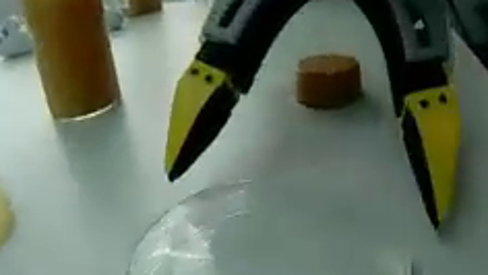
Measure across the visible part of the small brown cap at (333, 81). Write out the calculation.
Real size ~ 4.7 cm
Edge pixels: (296, 81), (360, 81)
Size in pixels = 360 - 296 = 64 px
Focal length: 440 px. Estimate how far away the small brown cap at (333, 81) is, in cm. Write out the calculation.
Depth = focal length * real size / size in pixels = 440 * 4.7 / 64 = 32.3 cm
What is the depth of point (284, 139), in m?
0.282
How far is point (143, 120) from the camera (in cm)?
33.4
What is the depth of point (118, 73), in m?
0.453
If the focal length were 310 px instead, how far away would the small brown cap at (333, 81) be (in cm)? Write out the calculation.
Depth = focal length * real size / size in pixels = 310 * 4.7 / 64 = 22.8 cm
